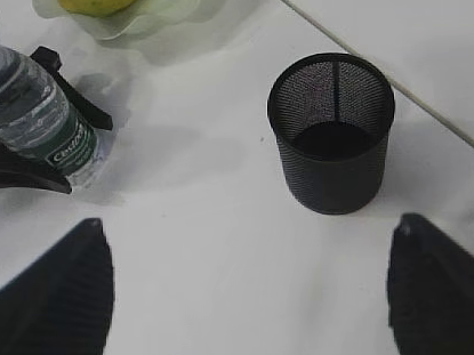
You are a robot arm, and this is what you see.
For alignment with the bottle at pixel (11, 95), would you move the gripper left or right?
left
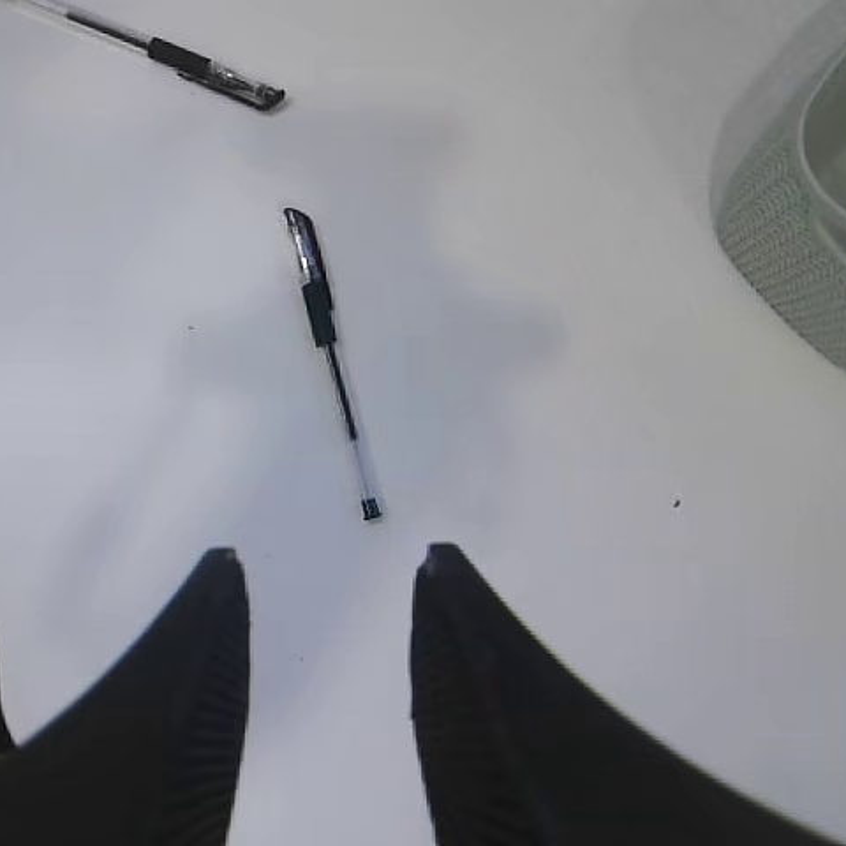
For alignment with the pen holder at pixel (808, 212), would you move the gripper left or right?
right
